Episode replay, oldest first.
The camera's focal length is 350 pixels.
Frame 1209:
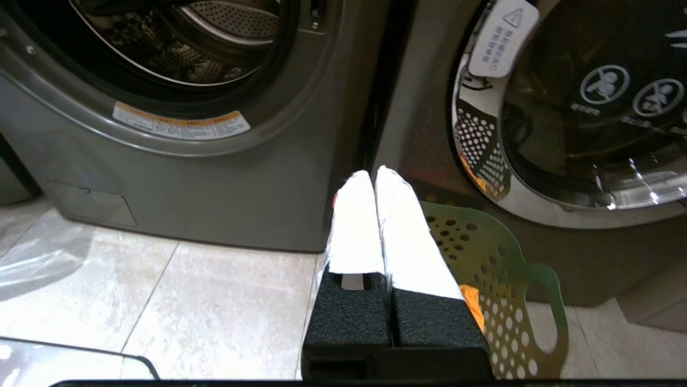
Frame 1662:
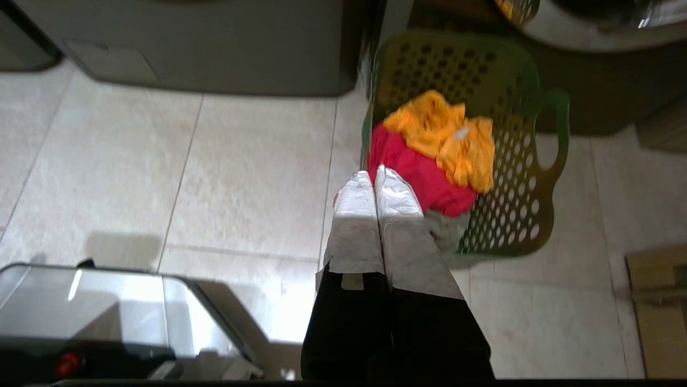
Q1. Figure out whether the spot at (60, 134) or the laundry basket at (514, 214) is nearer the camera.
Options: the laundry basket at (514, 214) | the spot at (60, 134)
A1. the laundry basket at (514, 214)

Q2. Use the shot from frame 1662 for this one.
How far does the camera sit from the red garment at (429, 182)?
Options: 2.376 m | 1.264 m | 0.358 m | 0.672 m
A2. 0.672 m

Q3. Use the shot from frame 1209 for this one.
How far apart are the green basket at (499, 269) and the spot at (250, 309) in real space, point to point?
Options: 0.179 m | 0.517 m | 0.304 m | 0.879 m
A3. 0.517 m

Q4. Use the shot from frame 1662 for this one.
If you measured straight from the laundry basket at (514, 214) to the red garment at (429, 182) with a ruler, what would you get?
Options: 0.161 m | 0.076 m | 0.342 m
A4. 0.161 m

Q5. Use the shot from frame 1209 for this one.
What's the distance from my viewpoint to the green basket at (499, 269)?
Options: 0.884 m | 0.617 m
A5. 0.617 m

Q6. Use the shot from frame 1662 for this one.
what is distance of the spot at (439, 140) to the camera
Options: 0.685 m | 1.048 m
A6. 0.685 m

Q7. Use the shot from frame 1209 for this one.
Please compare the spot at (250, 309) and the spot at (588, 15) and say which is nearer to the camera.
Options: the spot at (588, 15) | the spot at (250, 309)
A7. the spot at (588, 15)

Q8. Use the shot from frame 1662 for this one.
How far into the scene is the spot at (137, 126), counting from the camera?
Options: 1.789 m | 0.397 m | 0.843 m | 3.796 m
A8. 0.843 m

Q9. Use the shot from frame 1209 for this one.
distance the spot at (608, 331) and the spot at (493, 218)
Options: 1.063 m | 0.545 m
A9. 0.545 m

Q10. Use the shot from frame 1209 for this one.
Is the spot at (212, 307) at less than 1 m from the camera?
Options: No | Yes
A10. Yes

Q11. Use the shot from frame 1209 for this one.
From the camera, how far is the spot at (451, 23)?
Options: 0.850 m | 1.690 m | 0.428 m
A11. 0.428 m

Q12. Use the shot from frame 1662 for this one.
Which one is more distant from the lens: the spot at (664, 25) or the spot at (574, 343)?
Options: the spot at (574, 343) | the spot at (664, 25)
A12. the spot at (574, 343)

